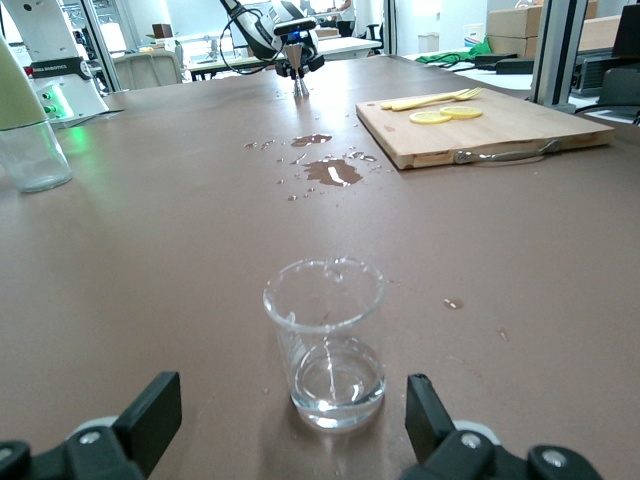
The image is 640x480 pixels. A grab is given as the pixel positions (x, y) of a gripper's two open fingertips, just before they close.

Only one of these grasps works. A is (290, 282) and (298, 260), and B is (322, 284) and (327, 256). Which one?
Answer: B

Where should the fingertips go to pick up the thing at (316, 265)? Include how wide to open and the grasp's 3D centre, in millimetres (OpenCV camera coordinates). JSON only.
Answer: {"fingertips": [[330, 281], [333, 258]], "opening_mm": 28, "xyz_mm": [6, 19, 268]}

